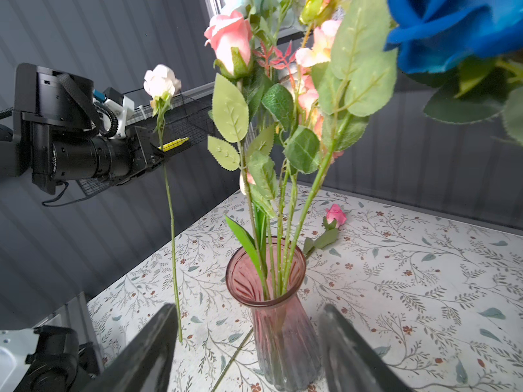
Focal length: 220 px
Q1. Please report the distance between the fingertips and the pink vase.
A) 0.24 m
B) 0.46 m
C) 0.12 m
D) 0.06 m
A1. A

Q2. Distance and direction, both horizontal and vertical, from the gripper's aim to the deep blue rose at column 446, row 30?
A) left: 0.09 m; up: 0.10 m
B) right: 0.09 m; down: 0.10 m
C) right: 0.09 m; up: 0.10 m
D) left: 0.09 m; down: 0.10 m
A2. C

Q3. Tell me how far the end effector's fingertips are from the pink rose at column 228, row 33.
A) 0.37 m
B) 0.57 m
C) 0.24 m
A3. C

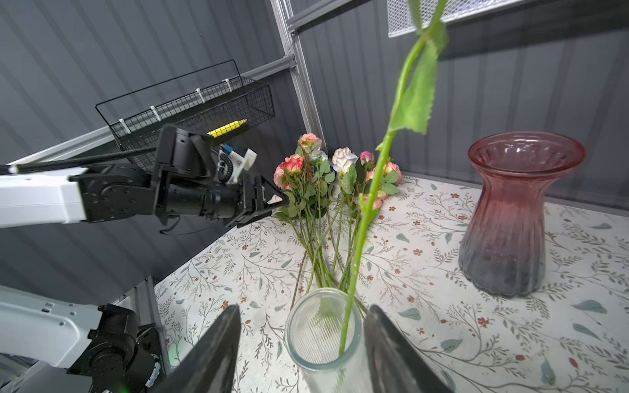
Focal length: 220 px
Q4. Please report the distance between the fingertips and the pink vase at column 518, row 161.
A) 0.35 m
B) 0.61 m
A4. A

